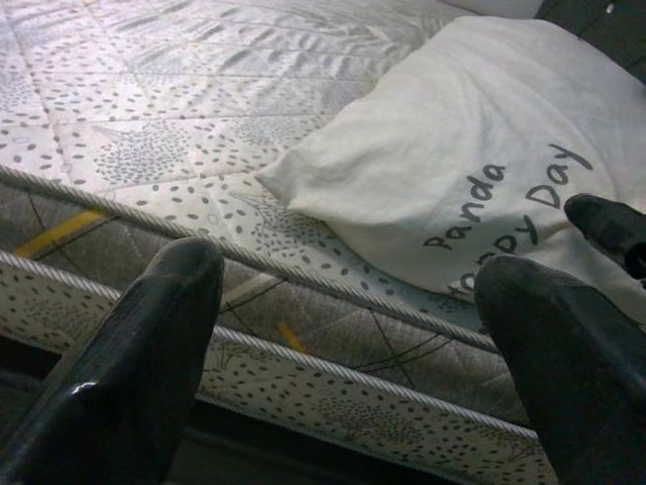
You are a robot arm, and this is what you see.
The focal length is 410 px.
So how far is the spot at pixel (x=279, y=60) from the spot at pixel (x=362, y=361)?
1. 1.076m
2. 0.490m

2

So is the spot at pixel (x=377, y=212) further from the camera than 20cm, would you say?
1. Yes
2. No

1

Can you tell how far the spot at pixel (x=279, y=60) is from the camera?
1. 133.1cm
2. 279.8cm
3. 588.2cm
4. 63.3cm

4

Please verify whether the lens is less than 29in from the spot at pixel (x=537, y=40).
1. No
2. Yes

2

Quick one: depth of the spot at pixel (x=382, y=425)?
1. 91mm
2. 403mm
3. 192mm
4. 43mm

2

